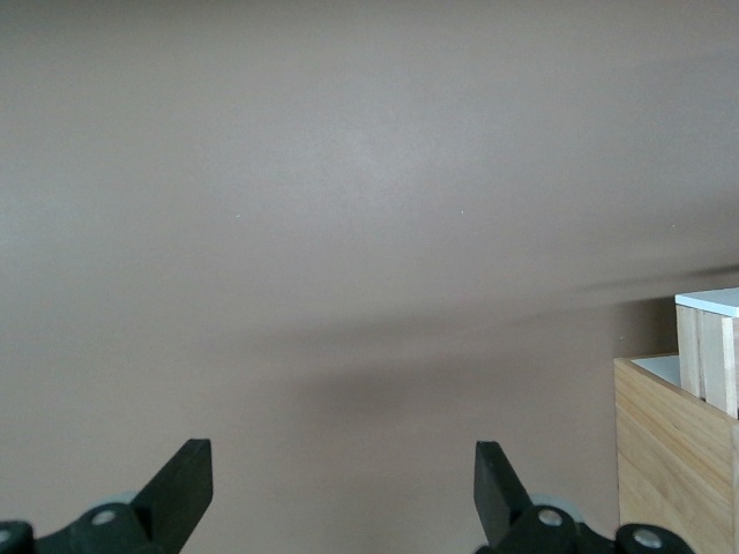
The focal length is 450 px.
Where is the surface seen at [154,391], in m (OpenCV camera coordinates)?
(-0.289, 0.145, 0.587)

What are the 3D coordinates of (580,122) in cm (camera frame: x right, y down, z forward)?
(24.5, -18.8, 52.5)

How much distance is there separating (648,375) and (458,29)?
17.75 inches

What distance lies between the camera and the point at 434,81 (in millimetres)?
522

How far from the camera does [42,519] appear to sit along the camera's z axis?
616mm

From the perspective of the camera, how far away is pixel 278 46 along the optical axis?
0.521 meters

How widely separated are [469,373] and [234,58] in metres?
0.479

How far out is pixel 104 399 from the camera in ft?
1.937

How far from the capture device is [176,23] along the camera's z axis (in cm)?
52.0

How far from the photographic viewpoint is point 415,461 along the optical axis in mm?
592

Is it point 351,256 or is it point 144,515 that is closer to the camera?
point 144,515

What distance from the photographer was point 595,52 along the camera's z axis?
1.686ft

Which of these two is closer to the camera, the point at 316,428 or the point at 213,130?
the point at 213,130

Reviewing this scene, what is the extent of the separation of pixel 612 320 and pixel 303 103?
46.5 centimetres

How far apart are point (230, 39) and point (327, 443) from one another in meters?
0.515

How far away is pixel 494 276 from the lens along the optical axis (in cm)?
55.4

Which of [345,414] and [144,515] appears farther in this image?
[345,414]

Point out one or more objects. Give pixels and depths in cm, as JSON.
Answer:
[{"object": "box", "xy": [676, 461], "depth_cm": 46.0}]
